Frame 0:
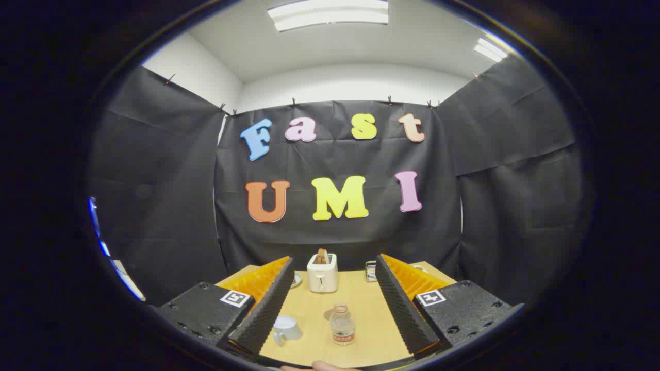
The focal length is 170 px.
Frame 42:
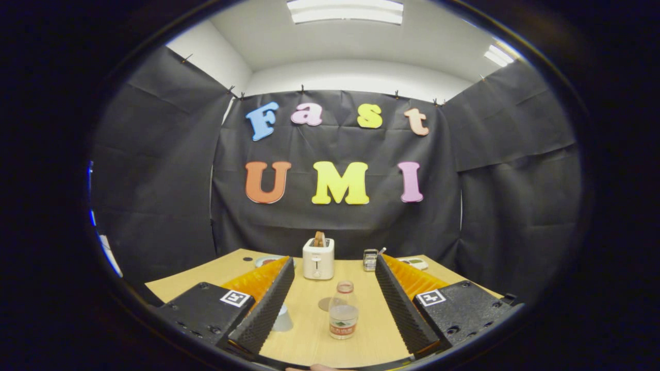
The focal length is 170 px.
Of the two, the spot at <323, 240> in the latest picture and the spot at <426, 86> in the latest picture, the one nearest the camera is the spot at <323, 240> in the latest picture.
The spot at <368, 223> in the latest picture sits 974mm from the camera.
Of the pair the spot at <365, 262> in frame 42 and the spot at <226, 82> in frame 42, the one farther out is the spot at <226, 82> in frame 42.
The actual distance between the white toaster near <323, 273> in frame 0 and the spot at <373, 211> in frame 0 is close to 551mm.
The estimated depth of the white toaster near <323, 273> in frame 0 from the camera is 628mm.
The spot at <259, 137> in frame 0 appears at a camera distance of 1149mm.
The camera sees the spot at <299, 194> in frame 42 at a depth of 1003mm.
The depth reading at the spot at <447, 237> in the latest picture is 985mm.
